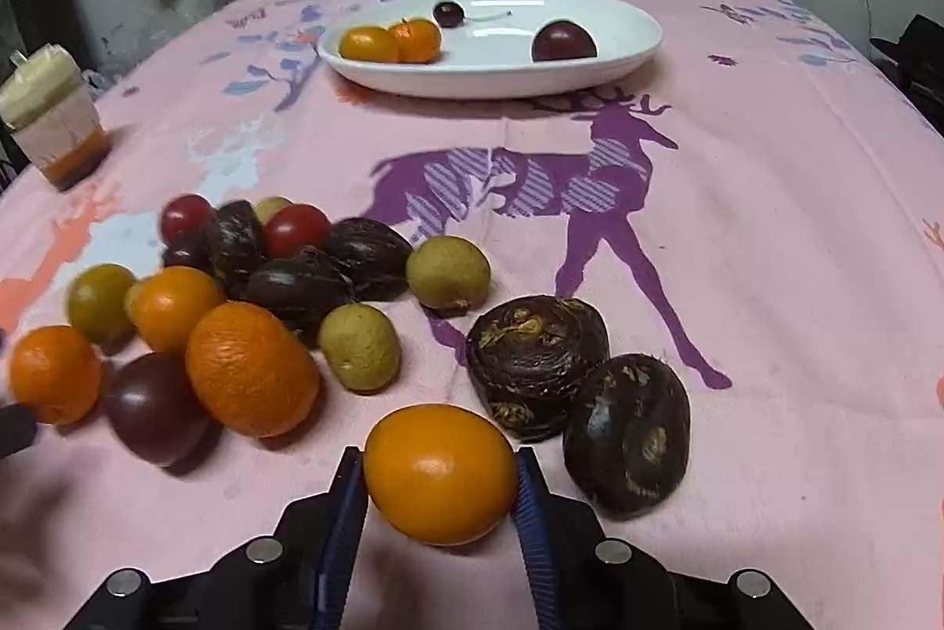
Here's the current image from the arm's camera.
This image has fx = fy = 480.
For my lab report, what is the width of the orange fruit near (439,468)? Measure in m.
Roughly 0.035 m.
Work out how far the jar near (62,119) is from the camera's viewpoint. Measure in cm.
Roughly 26.8 cm.
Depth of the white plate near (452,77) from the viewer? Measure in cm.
Roughly 23.0 cm.
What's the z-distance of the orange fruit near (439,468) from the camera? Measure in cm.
Roughly 10.0 cm.
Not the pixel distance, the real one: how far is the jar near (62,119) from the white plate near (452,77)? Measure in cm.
Roughly 31.7 cm.
